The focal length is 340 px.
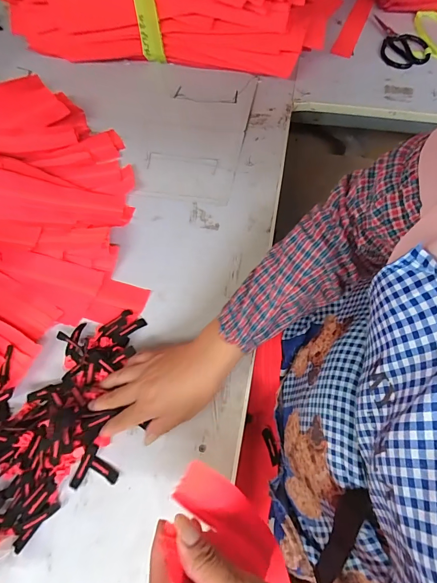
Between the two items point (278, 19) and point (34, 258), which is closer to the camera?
point (34, 258)

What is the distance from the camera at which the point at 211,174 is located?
585mm

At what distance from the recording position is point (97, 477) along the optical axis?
1.398 ft

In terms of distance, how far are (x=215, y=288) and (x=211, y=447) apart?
0.21 m

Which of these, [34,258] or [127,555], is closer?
[127,555]

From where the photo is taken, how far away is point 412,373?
7.88 inches

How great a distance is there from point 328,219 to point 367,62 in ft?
1.91

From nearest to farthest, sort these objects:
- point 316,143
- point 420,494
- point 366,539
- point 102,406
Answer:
point 420,494 < point 366,539 < point 102,406 < point 316,143

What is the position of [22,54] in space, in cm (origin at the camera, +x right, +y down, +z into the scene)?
(-41.2, -51.7, 76.4)

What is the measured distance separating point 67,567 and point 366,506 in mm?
319

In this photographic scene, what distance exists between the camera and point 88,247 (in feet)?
1.71

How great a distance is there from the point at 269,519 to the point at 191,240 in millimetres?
383

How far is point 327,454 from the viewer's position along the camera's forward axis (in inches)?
12.31

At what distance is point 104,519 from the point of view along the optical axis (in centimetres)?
41.1

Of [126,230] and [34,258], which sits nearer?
[34,258]

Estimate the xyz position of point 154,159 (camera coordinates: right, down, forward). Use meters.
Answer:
(-0.107, -0.241, 0.615)

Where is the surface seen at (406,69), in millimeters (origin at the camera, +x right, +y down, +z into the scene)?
(400, -471, 639)

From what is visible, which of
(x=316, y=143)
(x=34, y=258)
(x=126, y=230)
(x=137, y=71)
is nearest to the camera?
(x=34, y=258)

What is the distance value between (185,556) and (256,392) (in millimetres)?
280

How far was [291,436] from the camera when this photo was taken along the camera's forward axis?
0.40 meters

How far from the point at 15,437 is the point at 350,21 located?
3.319 feet

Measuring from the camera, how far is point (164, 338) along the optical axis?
485mm

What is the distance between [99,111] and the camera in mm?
676
